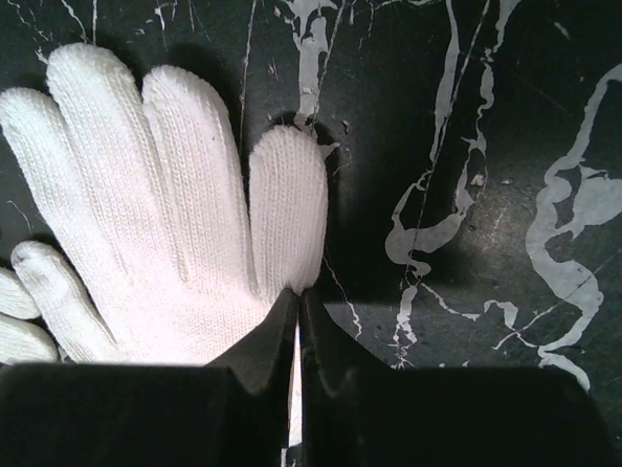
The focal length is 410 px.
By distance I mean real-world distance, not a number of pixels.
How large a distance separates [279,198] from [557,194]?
77 mm

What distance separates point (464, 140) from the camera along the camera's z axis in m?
0.108

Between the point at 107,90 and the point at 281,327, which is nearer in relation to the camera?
the point at 281,327

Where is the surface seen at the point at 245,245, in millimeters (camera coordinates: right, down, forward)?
(-22, 4, 138)

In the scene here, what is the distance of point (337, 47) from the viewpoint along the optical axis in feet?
0.343

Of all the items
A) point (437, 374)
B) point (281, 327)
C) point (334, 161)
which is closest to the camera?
point (437, 374)

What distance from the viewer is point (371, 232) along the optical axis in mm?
130

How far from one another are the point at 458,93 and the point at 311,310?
6.8 centimetres

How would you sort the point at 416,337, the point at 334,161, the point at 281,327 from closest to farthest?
the point at 281,327 → the point at 334,161 → the point at 416,337

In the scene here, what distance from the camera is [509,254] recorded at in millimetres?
121

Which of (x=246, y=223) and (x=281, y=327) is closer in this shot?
(x=281, y=327)

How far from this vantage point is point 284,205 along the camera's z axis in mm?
126

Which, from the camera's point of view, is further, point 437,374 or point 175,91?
point 175,91

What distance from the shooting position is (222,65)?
115 millimetres

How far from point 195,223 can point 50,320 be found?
0.361 ft

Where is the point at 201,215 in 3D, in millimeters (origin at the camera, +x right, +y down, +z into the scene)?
(-36, -6, 136)

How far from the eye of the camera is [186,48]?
4.55 inches

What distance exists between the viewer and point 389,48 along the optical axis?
0.101 metres

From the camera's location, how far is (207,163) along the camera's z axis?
0.125 m

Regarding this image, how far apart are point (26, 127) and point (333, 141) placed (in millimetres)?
103

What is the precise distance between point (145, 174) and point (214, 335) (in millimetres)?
71

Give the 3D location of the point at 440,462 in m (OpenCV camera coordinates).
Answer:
(0.009, 0.016, 0.028)

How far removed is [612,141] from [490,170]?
0.027 meters
